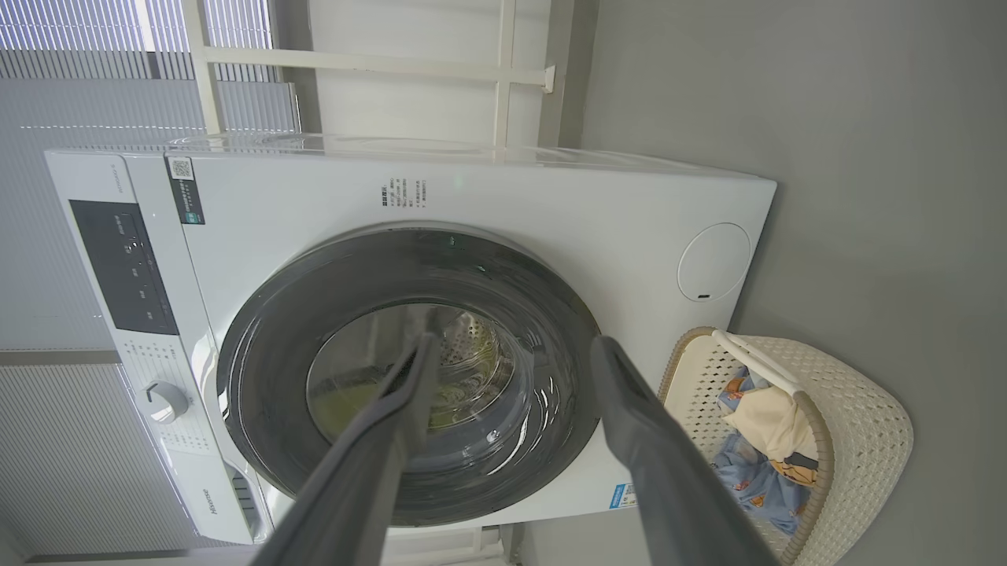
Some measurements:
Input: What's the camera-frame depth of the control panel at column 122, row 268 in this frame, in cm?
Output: From the viewpoint of this photo, the control panel at column 122, row 268 is 38.3 cm away.
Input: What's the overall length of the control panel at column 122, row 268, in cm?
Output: The estimate for the length of the control panel at column 122, row 268 is 14.2 cm.
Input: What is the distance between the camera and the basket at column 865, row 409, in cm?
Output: From the lens, the basket at column 865, row 409 is about 33.0 cm away.
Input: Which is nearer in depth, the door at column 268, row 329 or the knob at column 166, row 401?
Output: Checking the door at column 268, row 329 against the knob at column 166, row 401, the one with less depth is the door.
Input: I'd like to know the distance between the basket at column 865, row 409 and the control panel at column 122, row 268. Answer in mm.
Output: As the crow flies, the basket at column 865, row 409 to the control panel at column 122, row 268 is 724 mm.
